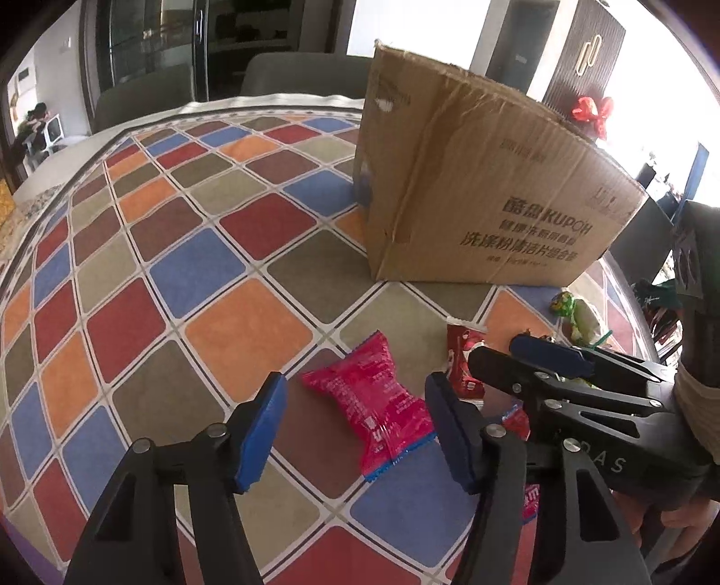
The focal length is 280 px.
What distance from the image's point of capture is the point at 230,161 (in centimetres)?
28.2

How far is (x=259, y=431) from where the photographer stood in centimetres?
8.0

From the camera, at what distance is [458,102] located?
90 mm

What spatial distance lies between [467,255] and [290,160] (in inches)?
9.39

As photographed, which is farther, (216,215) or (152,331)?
(216,215)

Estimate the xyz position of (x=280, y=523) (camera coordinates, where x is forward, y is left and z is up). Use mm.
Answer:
(110, 41, -116)

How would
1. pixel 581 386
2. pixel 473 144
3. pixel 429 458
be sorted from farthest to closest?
pixel 429 458 → pixel 473 144 → pixel 581 386

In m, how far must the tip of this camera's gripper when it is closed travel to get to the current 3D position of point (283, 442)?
0.06

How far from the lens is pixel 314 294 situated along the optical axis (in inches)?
7.60

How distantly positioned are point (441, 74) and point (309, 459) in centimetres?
19.8

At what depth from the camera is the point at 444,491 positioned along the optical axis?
0.13m

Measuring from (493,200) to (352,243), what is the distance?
0.12 m

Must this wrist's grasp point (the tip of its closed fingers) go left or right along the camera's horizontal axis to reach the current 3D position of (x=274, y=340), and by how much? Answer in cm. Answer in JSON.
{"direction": "left", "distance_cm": 5.2}

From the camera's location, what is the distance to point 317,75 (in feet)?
1.56

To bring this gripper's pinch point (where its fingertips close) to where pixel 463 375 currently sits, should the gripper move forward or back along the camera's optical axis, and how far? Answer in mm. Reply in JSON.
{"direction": "forward", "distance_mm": 24}

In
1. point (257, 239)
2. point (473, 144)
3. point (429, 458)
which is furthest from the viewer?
point (257, 239)

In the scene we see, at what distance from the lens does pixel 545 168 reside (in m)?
0.12

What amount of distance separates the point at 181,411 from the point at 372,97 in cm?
25.8

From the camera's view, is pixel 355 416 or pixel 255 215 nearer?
pixel 355 416

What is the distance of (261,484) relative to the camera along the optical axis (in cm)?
12.1

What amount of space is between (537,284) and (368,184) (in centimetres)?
18.4

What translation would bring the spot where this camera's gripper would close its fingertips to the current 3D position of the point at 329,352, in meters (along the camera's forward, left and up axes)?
(0.040, 0.017, 0.006)

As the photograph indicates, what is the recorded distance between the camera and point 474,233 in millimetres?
164

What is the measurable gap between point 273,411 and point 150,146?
19.05 inches

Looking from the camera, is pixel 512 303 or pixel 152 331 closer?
pixel 152 331

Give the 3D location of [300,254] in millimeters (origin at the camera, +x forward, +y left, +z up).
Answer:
(211, 44, 40)

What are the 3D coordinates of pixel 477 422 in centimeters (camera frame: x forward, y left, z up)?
(7.7, -3.8, -3.7)
